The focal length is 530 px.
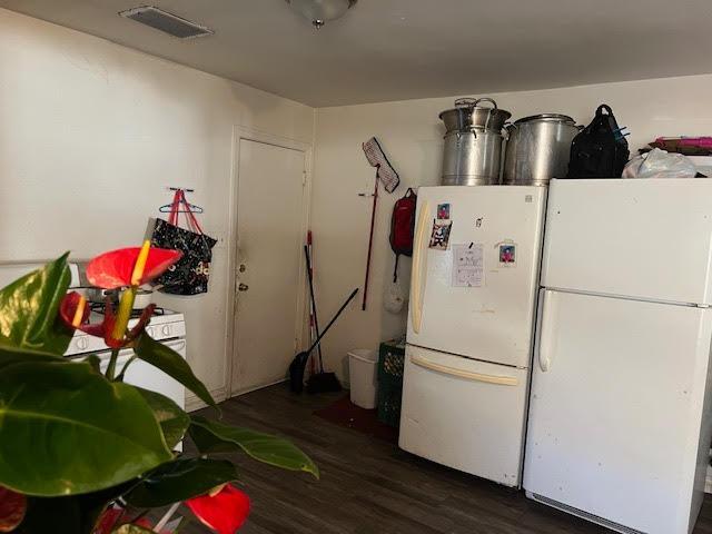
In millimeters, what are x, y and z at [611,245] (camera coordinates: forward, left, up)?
(2463, -1190, 101)

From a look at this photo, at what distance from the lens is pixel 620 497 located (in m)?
2.46

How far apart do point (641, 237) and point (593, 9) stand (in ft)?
3.29

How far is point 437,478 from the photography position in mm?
3010

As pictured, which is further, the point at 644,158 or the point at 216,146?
the point at 216,146

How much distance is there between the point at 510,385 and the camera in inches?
108

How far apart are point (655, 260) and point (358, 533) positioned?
6.02ft

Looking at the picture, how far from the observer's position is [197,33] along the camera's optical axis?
2.76m

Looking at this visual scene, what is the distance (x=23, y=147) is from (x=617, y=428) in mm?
3257

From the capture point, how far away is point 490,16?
2.31m

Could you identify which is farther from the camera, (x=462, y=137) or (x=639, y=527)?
(x=462, y=137)

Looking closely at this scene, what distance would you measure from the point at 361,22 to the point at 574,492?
2.47 meters

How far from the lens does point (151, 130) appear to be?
3305 mm

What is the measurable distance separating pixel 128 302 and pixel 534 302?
2421 mm

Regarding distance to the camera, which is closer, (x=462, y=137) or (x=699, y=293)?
(x=699, y=293)

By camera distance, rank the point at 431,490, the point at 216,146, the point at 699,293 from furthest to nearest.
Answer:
1. the point at 216,146
2. the point at 431,490
3. the point at 699,293

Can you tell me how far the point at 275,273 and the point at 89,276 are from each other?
12.2ft

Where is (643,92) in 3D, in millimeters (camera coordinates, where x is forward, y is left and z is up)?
(3072, -1673, 1013)

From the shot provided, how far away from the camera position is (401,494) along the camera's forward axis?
2.82 metres

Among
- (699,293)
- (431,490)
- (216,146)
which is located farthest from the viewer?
(216,146)

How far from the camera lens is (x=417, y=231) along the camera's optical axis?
308cm

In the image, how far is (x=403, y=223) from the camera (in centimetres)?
381

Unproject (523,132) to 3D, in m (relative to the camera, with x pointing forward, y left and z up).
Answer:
(2.93, -0.93, 0.74)
